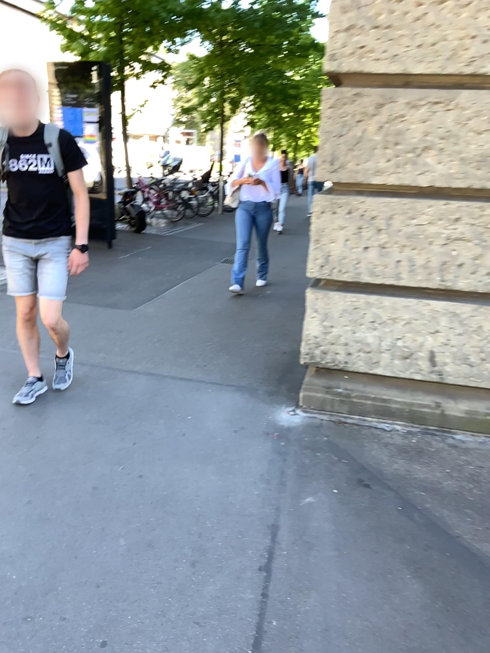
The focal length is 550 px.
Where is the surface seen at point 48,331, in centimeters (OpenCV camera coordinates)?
(-112, 4, 309)

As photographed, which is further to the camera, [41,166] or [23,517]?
[41,166]

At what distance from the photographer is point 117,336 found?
4.25 metres

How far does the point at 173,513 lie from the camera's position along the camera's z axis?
7.31ft

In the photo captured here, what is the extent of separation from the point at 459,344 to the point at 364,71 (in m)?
1.45

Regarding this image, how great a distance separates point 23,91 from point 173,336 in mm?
2156

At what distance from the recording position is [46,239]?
114 inches

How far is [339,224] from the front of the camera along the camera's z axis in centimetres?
285

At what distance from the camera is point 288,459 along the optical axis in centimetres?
269

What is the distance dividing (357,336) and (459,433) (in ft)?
2.49

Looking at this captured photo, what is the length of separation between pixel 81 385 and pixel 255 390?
107 cm

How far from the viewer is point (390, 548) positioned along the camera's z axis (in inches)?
82.2

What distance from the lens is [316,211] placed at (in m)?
2.87

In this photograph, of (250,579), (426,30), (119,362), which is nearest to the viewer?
(250,579)

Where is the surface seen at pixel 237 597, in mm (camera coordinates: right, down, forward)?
(-29, 907, 1822)

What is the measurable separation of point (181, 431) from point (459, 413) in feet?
4.98

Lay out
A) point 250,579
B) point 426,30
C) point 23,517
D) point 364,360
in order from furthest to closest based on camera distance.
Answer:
1. point 364,360
2. point 426,30
3. point 23,517
4. point 250,579

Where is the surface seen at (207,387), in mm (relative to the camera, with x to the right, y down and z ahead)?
(-247, 397, 3438)

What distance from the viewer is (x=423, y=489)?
2.50m

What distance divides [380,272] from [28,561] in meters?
2.07

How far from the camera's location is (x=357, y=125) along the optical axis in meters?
2.70

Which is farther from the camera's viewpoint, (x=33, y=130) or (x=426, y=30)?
(x=33, y=130)

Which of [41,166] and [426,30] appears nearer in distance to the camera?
[426,30]
